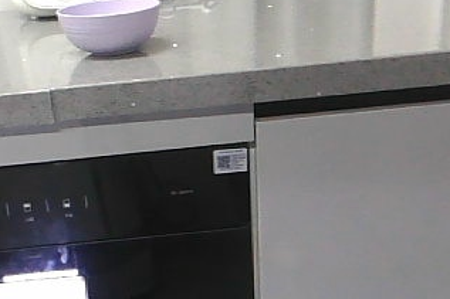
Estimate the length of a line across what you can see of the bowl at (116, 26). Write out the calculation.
Physical span ≈ 11.6 cm
Opposite edges: (64, 30), (156, 23)
Span in pixels = sqrt((156 - 64)^2 + (30 - 23)^2) = 92 px
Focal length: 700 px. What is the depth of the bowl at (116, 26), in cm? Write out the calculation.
Distance from the camera = focal length * physical span / span in pixels = 700 * 11.6 / 92 = 88.3 cm
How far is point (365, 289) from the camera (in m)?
0.91
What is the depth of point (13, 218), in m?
0.85
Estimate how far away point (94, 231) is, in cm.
86.5
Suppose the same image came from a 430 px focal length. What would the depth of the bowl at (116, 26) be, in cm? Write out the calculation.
Distance from the camera = focal length * physical span / span in pixels = 430 * 11.6 / 92 = 54.2 cm
